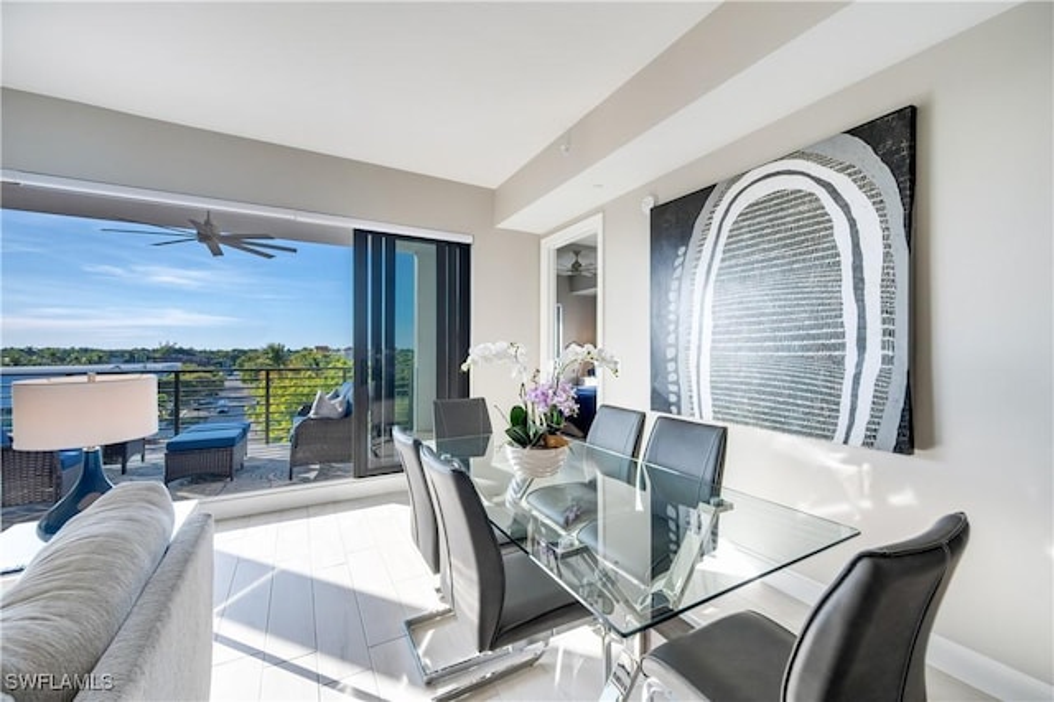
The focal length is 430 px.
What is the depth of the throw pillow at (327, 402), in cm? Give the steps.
Edges: (311, 404), (347, 404)
True size ~ 39.0 cm
Size in the image = 347 - 311 = 36 px
Depth = focal length * true size / size in the image = 430 * 39.0 / 36 = 465.8 cm
